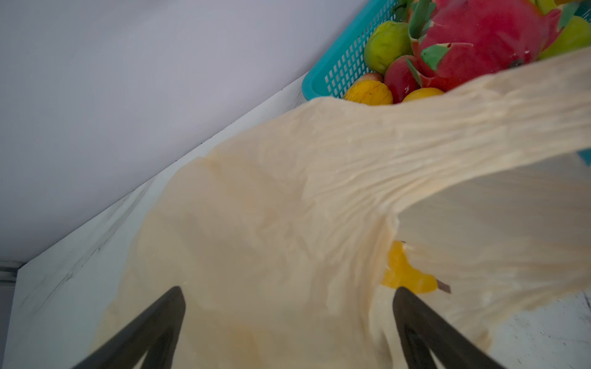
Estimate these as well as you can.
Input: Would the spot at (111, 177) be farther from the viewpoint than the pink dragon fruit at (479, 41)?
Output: Yes.
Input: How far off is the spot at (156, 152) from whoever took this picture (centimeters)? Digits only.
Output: 40.9
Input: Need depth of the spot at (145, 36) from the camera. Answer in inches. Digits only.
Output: 11.4
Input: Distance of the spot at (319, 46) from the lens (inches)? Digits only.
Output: 17.0
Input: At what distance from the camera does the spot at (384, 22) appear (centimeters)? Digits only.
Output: 29.8
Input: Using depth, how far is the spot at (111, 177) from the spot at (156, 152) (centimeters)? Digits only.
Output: 9.2
